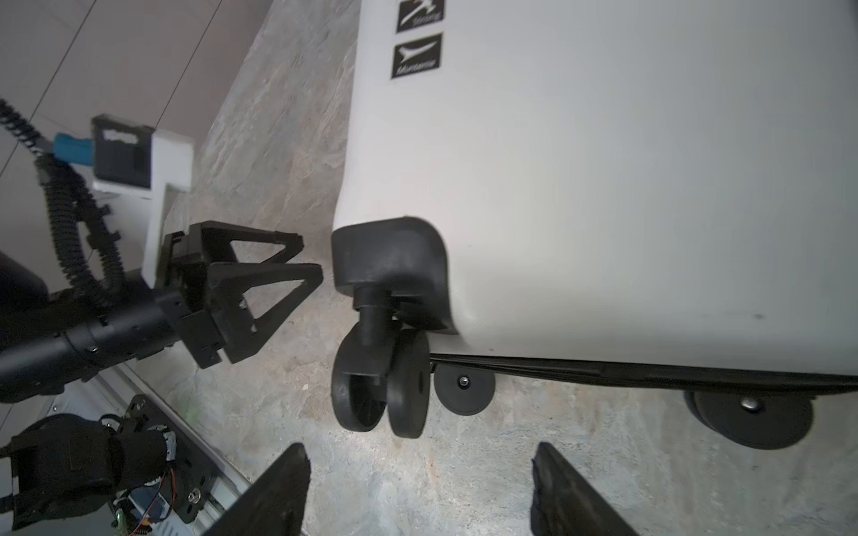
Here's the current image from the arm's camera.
Q1. Counting the wheel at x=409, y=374 and the caster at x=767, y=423, how many lie further right in the image than the caster: none or one?
A1. none

Q2. Measured horizontally, which is nearer the right border of the photo: the wheel or the caster?
A2. the caster

